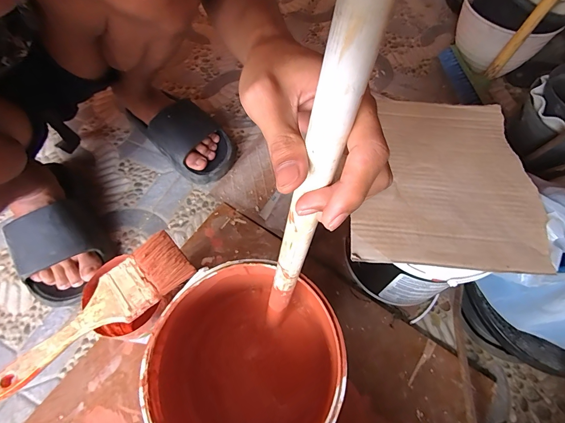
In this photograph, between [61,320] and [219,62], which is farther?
[219,62]

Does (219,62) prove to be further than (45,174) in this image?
Yes

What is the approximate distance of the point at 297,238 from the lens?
23.9cm

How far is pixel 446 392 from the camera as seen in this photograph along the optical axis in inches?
17.79

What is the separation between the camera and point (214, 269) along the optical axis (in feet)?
1.143

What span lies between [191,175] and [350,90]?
494 millimetres

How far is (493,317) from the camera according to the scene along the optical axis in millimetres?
465

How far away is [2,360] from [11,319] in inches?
2.15

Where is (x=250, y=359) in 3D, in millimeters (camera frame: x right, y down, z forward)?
(-37, 178, 421)

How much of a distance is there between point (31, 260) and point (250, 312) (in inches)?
12.45

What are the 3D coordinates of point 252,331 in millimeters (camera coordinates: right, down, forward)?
(-35, 149, 434)

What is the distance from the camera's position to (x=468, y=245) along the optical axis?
33.4 cm

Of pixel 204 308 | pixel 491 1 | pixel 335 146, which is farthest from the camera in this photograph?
pixel 491 1

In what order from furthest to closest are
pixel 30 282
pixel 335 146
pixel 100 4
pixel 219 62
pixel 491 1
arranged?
pixel 219 62 → pixel 491 1 → pixel 30 282 → pixel 100 4 → pixel 335 146

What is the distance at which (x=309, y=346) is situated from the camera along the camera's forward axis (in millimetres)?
424

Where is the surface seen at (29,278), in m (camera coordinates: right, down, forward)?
(-0.358, 0.091, 0.507)

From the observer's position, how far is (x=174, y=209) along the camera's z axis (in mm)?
591

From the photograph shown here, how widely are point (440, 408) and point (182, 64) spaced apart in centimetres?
80.4

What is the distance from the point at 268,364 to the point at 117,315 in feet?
0.597

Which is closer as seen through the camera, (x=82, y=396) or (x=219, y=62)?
(x=82, y=396)

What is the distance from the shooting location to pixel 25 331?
51.8 centimetres

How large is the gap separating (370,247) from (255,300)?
18.2 centimetres

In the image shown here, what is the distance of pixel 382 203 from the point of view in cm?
35.9
